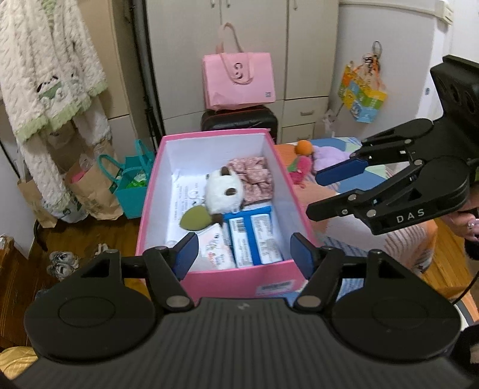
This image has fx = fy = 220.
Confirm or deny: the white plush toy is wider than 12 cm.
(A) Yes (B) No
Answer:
B
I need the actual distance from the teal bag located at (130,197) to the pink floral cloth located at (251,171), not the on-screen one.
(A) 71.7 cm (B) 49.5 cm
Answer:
A
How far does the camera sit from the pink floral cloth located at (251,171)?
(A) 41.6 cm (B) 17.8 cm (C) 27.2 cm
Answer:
A
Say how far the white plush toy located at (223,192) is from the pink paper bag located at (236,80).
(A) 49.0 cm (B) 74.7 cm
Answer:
B
